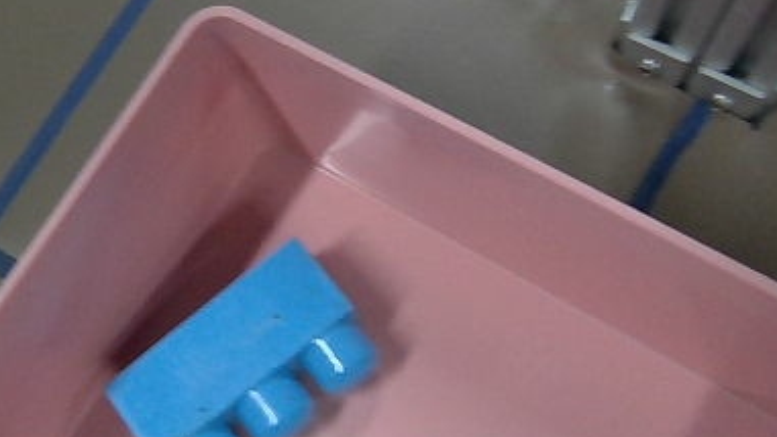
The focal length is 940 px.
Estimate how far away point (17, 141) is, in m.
0.443
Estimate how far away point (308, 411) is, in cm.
36.0
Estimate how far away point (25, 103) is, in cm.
44.8
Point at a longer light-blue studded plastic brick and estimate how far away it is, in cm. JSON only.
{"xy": [225, 370], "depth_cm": 35.6}
